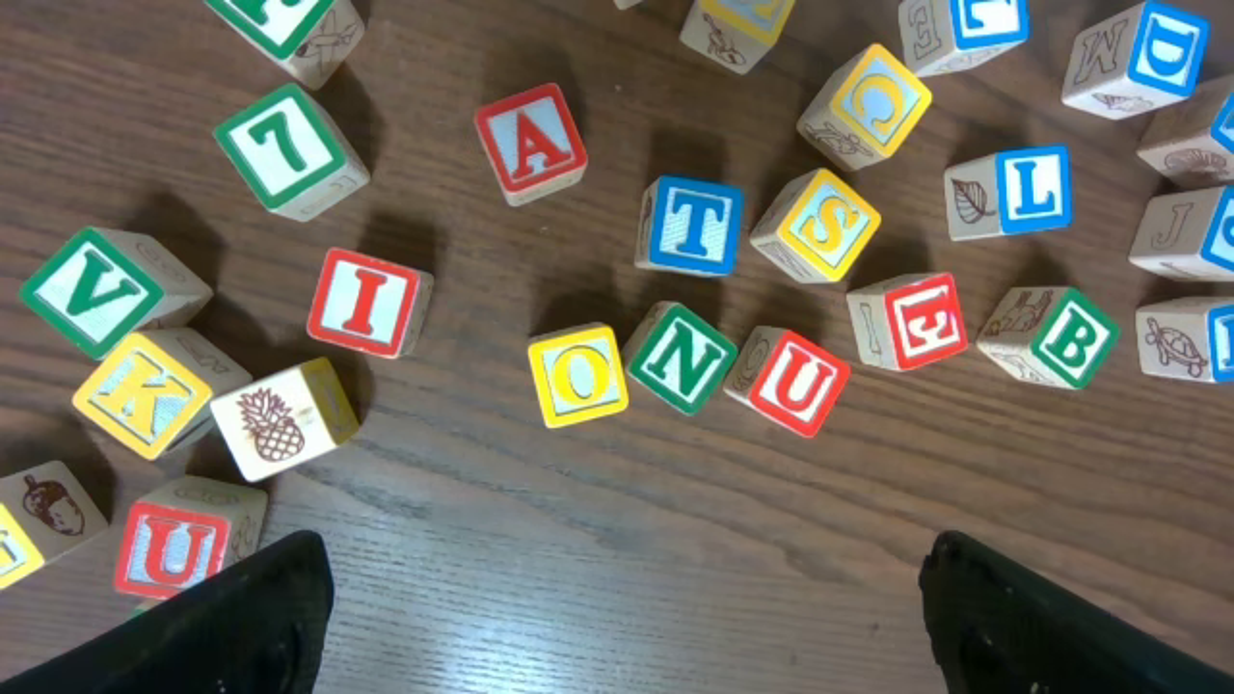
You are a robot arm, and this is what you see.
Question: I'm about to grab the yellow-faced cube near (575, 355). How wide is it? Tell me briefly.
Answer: Roughly 29 millimeters.

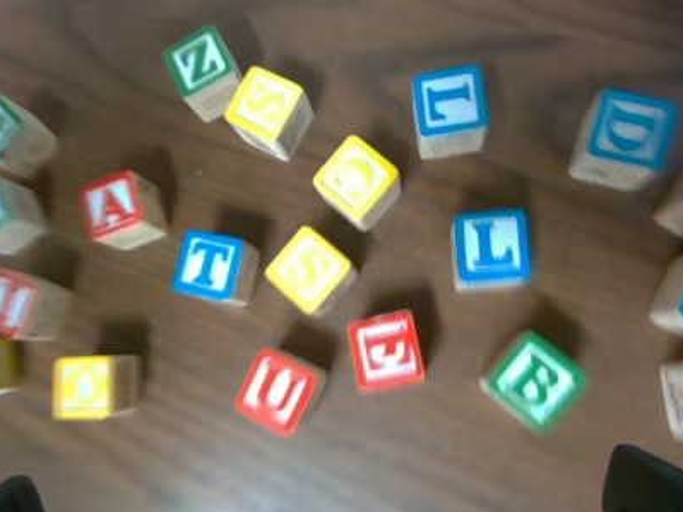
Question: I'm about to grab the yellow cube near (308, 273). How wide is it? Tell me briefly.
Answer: Roughly 33 millimeters.

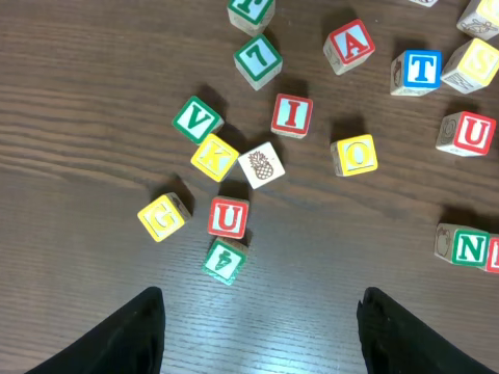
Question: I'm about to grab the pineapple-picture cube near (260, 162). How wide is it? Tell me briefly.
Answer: Roughly 29 millimeters.

